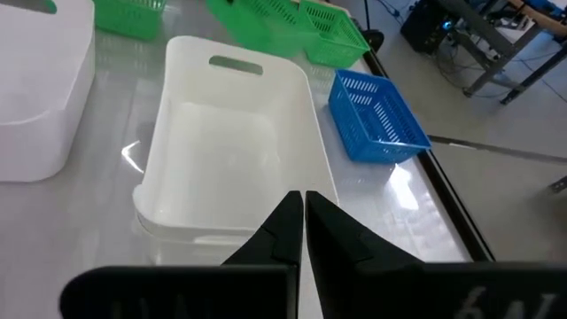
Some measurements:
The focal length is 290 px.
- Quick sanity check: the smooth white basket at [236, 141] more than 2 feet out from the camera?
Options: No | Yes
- No
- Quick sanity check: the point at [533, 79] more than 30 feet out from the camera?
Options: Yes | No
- No
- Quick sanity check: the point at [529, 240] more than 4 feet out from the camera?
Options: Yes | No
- Yes
